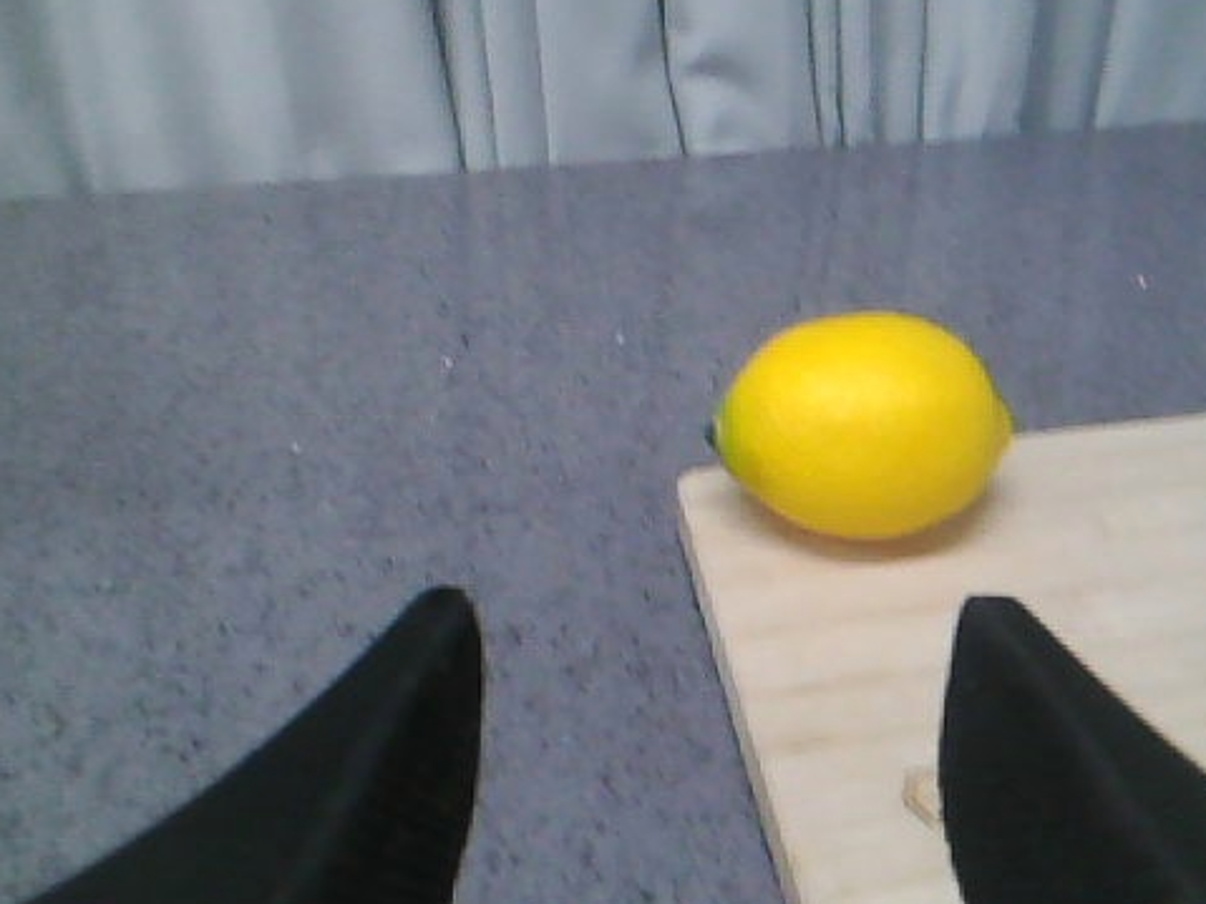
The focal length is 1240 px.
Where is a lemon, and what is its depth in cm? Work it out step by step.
Position in the image: (862, 424)
Endpoints: (753, 353), (977, 493)
Apparent span = √((977 - 753)² + (493 - 353)²) = 264 px
Physical span ≈ 7.8 cm
Distance from the camera = focal length × physical span / apparent span = 1240 × 7.8 / 264 = 36.6 cm
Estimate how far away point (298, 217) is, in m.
0.628
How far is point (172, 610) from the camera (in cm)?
38.0
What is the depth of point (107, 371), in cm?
50.0
